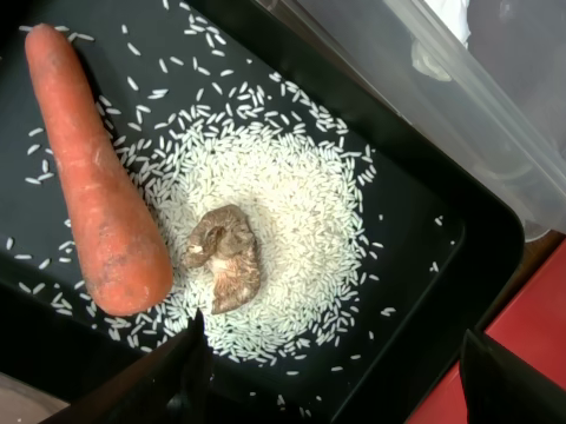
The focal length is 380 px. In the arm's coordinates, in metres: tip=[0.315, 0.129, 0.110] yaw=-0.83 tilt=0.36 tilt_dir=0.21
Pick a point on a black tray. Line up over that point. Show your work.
Black tray: pixel (37, 345)
Going straight down, the gripper lands at: (293, 244)
Gap right in the image: about -0.119 m
Gap up in the image: about -0.039 m
Image right, in the arm's axes = (cos(yaw), sin(yaw)) = (cos(-0.83), sin(-0.83)) = (0.675, -0.738)
Image up, in the arm's axes = (-sin(yaw), cos(yaw)) = (0.738, 0.675)
Move = gap right * image right + gap up * image up = -0.119 * (0.675, -0.738) + (-0.039) * (0.738, 0.675) = (-0.109, 0.061) m
Target = tip + move = (0.315, 0.129) + (-0.109, 0.061) = (0.206, 0.190) m
Length of the move = sqrt((-0.109)^2 + 0.061^2) = 0.125 m
Lined up to begin with (within 0.02 m)? 0.125 >= 0.02, so no
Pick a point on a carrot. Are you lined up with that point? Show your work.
Carrot: pixel (124, 257)
Going straight down, the gripper lands at: (293, 244)
Gap right in the image: about -0.074 m
Gap up in the image: about 0.005 m (as if seen from straight overhead; perspective puts the point's pixel below the landing spot)
Image right, in the arm's axes = (cos(yaw), sin(yaw)) = (cos(-0.83), sin(-0.83)) = (0.675, -0.738)
Image up, in the arm's axes = (-sin(yaw), cos(yaw)) = (0.738, 0.675)
Move = gap right * image right + gap up * image up = -0.074 * (0.675, -0.738) + 0.005 * (0.738, 0.675) = (-0.046, 0.058) m
Target = tip + move = (0.315, 0.129) + (-0.046, 0.058) = (0.269, 0.187) m
Length of the move = sqrt((-0.046)^2 + 0.058^2) = 0.074 m
Lined up (within 0.02 m)? 0.074 >= 0.02, so no
